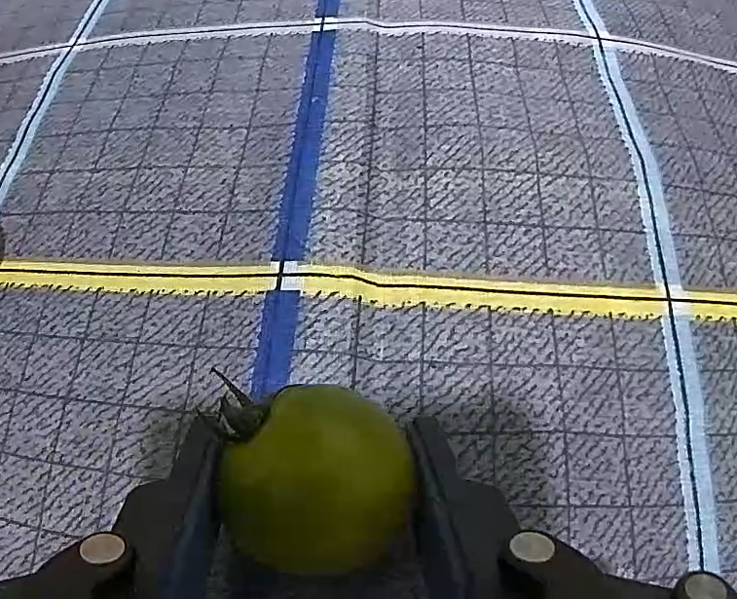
Of the spot at pixel (522,23) and the spot at pixel (143,327), the camera is closer to the spot at pixel (143,327).
Depth comparison of the spot at pixel (421,486) and the spot at pixel (717,8): the farther is the spot at pixel (717,8).
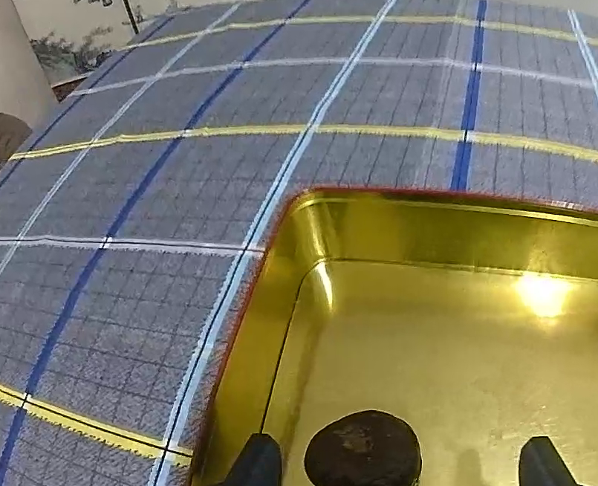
Of the spot at pixel (443,321) and the spot at pixel (230,162), the camera is closer to the spot at pixel (443,321).
Depth comparison of the spot at pixel (91,220) and the spot at pixel (408,397): the farther is the spot at pixel (91,220).
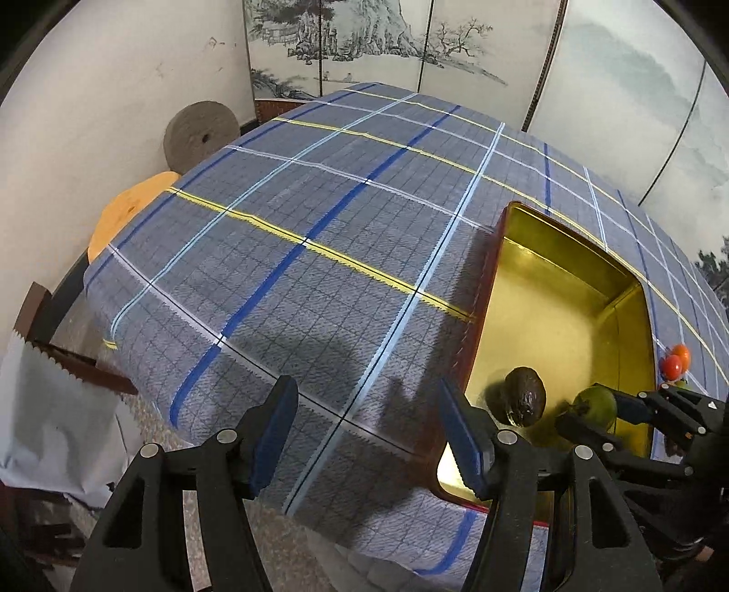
Of the spot at pixel (187,434) and the spot at pixel (368,90), the camera is closer to the spot at pixel (187,434).
Depth comparison of the spot at pixel (359,544) and the spot at pixel (266,116): the farther is the spot at pixel (266,116).
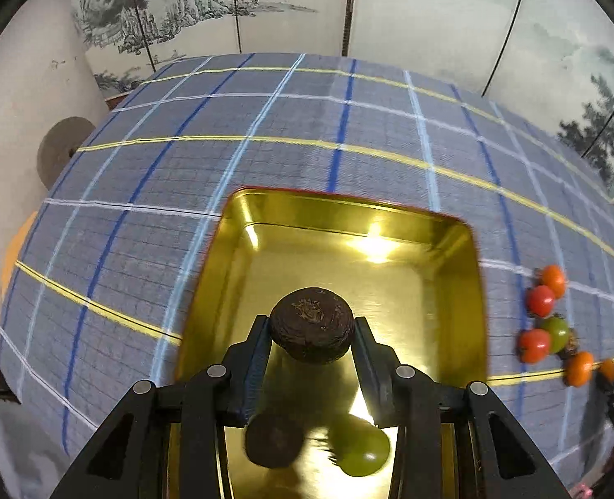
Of the spot at pixel (413,169) and the spot at pixel (299,323), the camera is closer to the spot at pixel (299,323).
Depth comparison of the spot at pixel (187,53) and the spot at pixel (235,373): the farther is the spot at pixel (187,53).
